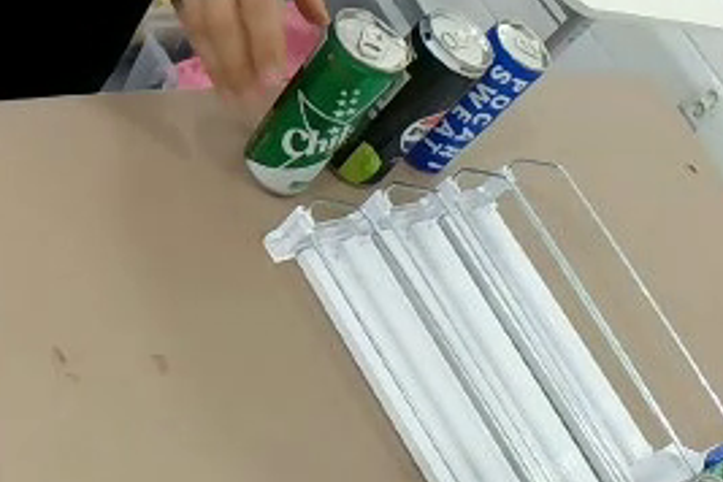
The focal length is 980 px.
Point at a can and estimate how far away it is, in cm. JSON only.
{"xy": [358, 60], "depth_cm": 56.0}
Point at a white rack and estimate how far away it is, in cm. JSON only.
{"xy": [532, 450], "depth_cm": 65.8}
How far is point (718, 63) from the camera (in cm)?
208.4
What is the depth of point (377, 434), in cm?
59.3
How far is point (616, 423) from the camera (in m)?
0.73
